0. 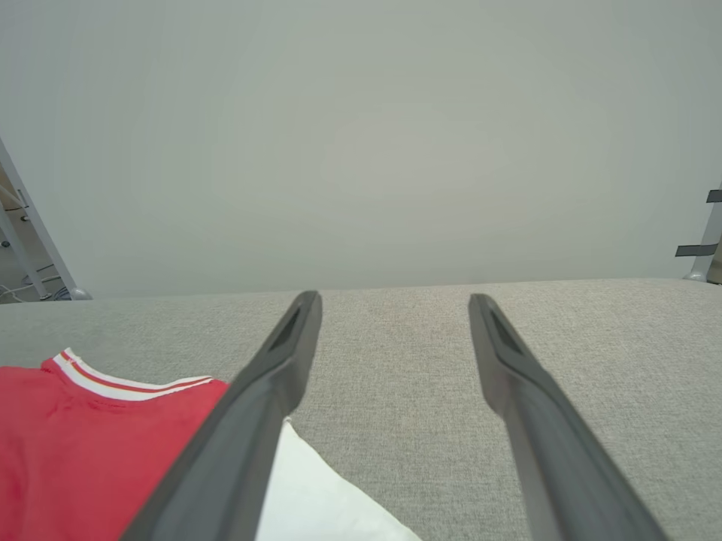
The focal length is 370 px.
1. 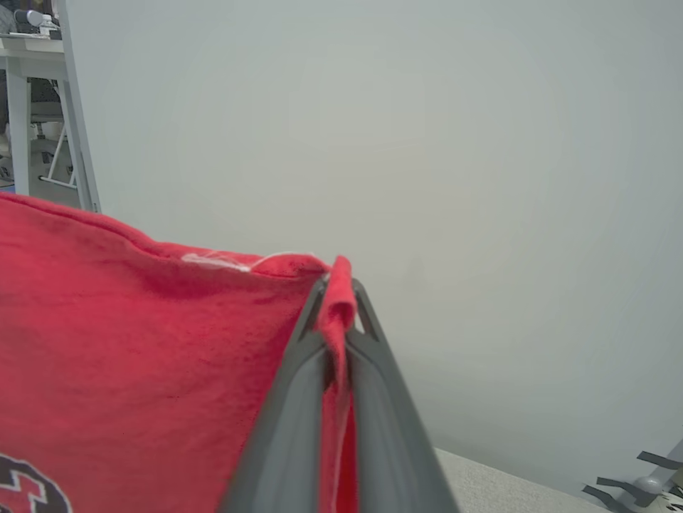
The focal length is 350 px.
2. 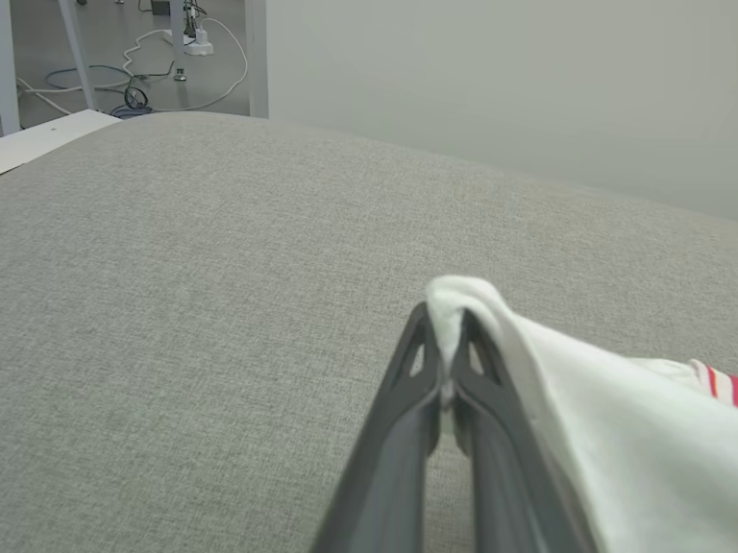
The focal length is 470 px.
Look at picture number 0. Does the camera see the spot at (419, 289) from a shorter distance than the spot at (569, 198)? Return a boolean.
true
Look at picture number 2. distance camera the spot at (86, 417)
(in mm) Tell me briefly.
The camera depth at the spot at (86, 417) is 195 millimeters.
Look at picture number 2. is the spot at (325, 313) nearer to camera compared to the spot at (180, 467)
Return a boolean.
false
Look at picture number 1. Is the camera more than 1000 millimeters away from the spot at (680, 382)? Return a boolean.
false
